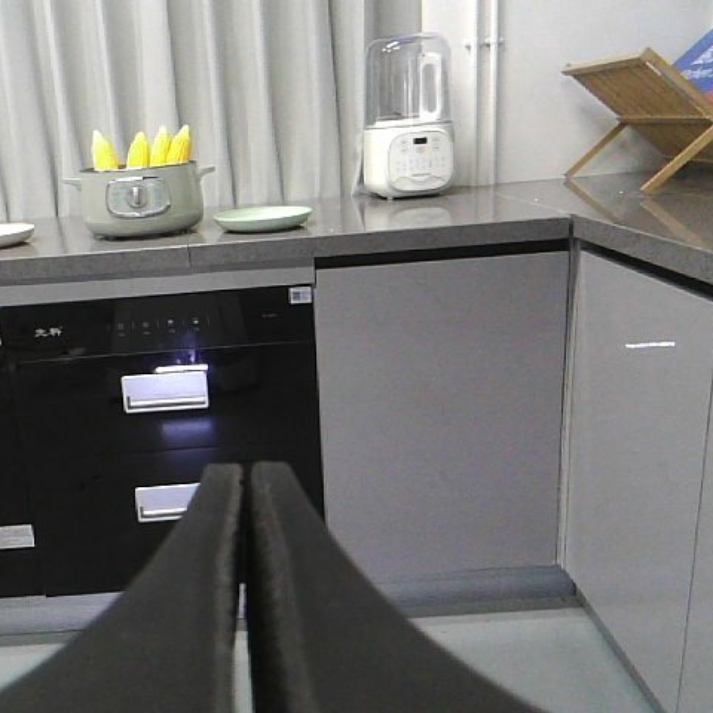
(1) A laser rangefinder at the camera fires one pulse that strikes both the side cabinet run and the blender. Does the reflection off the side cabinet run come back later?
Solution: No
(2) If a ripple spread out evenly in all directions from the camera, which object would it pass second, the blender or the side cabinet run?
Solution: The blender
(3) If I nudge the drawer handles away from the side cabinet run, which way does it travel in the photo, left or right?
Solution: Left
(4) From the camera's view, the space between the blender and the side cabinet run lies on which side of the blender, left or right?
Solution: Right
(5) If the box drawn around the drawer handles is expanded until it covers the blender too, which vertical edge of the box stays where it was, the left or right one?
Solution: Left
